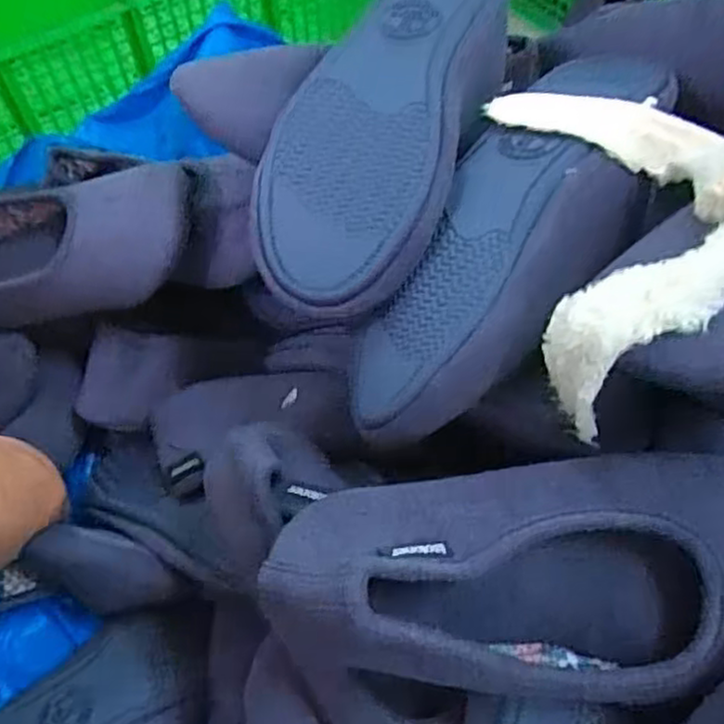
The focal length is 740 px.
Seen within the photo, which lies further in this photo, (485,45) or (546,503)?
(485,45)

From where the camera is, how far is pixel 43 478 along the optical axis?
453 mm

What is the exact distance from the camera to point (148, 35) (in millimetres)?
785

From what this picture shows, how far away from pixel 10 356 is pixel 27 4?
0.37m

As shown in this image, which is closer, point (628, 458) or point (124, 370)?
point (628, 458)

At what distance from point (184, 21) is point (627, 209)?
644 mm

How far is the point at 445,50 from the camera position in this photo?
1.299ft

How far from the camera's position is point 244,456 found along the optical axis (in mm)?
364

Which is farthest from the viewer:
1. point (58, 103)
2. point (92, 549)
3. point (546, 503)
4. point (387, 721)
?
point (58, 103)

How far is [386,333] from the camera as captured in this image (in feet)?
1.22

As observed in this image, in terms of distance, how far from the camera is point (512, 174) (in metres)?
0.37

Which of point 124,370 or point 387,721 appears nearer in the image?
point 387,721

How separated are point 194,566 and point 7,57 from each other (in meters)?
0.56

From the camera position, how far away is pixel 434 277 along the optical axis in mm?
357

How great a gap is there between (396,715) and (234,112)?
31.5 centimetres

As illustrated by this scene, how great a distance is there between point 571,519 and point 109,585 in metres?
0.32

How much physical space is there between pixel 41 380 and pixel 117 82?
15.84 inches

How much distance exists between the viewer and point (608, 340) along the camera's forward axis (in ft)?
0.94

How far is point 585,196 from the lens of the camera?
0.36 metres

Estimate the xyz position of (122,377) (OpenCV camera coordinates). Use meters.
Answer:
(-0.173, 0.011, 0.530)

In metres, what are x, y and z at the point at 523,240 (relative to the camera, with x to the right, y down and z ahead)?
(0.077, -0.058, 0.350)

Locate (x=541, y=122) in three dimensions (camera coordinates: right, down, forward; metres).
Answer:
(0.093, -0.123, 0.380)

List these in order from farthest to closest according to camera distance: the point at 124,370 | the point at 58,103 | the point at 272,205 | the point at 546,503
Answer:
the point at 58,103
the point at 124,370
the point at 272,205
the point at 546,503
